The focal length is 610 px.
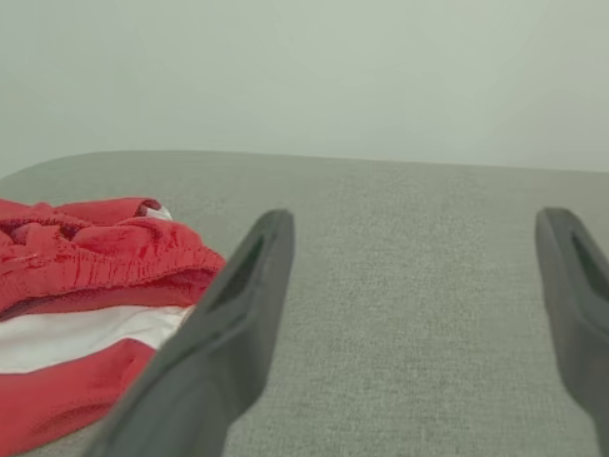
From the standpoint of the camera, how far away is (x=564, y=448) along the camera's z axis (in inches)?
9.36

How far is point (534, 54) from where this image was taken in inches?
23.53

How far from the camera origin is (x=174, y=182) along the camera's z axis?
48.4 cm

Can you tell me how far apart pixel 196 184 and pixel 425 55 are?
291 millimetres

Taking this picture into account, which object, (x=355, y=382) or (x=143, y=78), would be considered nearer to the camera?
(x=355, y=382)

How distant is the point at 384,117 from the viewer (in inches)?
25.91

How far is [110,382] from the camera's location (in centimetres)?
27.1

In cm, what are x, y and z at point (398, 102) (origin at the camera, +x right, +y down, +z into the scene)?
(10.1, -13.6, 64.8)

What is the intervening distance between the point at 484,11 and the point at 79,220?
454mm

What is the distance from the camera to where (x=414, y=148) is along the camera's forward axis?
2.189 ft

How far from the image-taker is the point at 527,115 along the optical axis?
2.058 feet

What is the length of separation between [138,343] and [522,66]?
493mm

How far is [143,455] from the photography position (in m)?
0.07

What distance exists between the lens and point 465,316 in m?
0.31

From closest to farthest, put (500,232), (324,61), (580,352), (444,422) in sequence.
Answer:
(580,352) < (444,422) < (500,232) < (324,61)

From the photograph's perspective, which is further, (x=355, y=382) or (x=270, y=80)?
(x=270, y=80)

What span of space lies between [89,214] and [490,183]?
278mm

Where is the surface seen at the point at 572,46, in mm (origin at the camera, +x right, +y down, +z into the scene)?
(274, -187, 587)

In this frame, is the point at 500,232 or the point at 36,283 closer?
the point at 36,283

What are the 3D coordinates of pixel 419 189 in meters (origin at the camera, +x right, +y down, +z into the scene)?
(0.085, -0.028, 0.443)

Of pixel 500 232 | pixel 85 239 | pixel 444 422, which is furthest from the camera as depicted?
pixel 500 232

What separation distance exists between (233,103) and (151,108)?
9.2cm

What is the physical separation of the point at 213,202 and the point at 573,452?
0.961 feet
